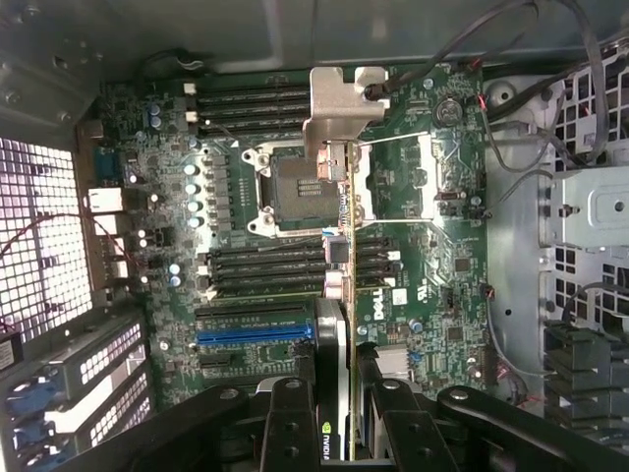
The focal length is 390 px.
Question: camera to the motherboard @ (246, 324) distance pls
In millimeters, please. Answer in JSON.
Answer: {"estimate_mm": 319}

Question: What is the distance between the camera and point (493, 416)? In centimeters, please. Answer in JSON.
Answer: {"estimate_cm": 9.2}

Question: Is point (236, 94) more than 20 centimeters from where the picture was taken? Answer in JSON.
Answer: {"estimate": true}

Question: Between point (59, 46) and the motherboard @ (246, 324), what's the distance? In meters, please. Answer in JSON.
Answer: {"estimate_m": 0.224}

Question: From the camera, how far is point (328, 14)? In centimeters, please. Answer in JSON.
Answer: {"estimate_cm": 21.8}

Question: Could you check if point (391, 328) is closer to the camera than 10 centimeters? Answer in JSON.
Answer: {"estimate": false}

